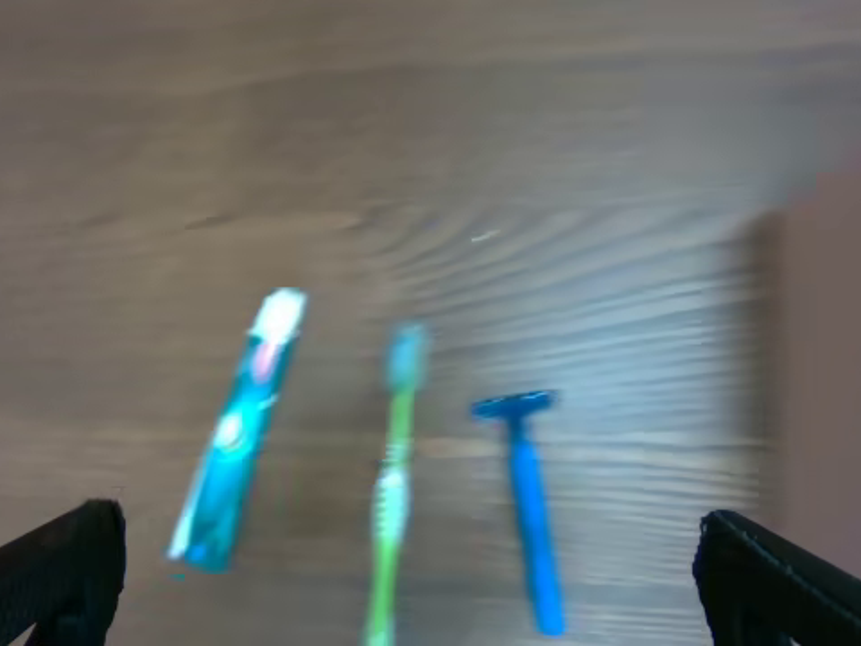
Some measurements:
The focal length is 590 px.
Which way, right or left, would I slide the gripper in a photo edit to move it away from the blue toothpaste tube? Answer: right
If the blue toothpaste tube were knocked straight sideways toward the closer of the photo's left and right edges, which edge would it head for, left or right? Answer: left
